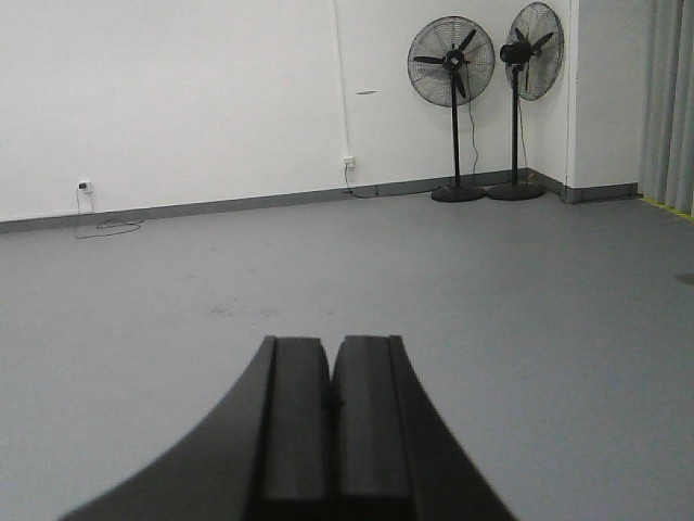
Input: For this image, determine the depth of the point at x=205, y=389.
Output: 6.0 ft
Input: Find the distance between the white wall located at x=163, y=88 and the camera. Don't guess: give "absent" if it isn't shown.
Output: 12.9 ft
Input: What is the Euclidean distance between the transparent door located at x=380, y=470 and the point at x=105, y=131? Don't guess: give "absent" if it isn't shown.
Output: absent
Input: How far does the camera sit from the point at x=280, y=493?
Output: 0.3 ft
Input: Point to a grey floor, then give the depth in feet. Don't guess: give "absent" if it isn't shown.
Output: x=163, y=326, 7.7 ft
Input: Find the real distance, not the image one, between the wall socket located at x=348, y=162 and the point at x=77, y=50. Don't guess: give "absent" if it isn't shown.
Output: 6.8 ft
